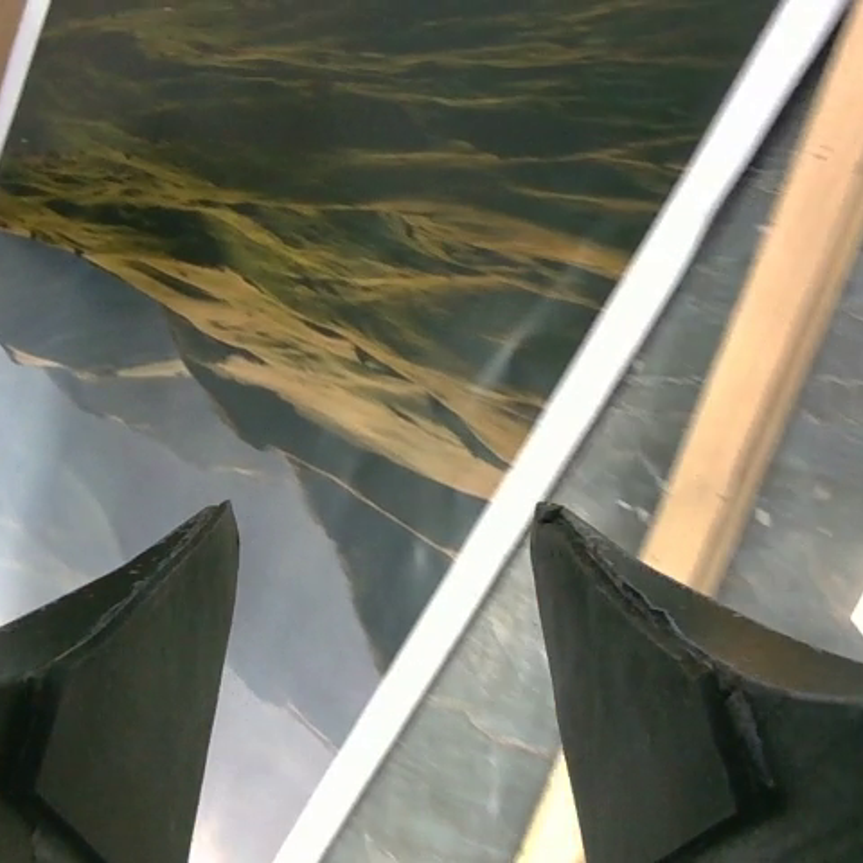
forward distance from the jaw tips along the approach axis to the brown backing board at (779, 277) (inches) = 2.7
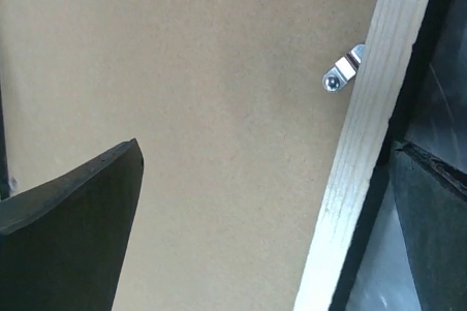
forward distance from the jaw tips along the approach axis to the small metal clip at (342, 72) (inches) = 1.2
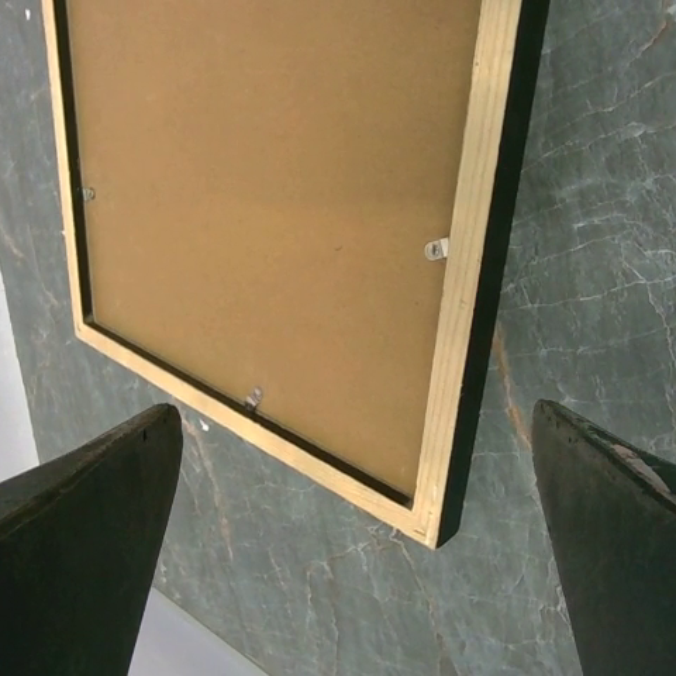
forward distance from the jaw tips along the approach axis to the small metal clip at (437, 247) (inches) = 4.1
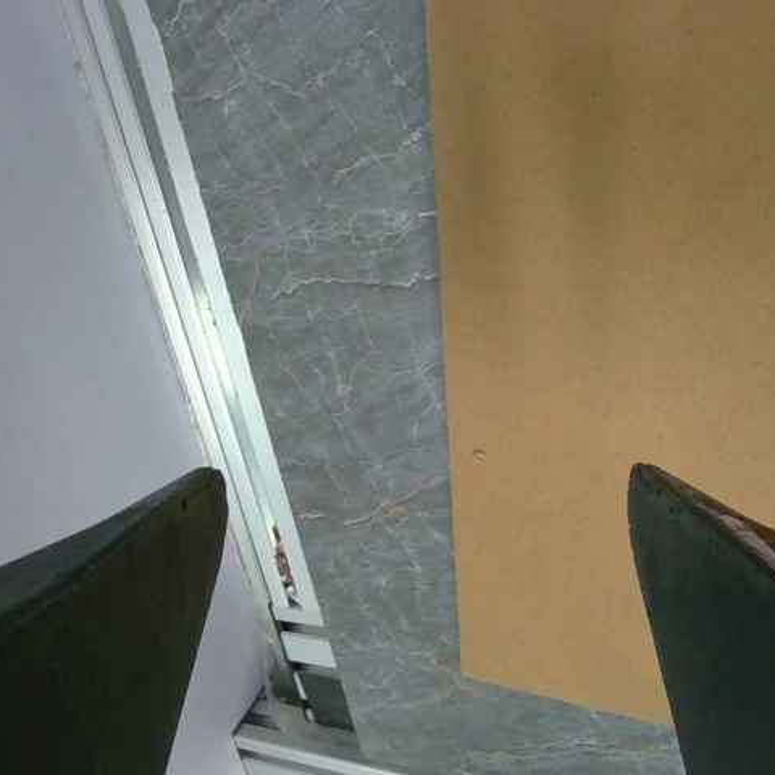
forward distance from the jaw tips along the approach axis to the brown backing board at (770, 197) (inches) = 3.2
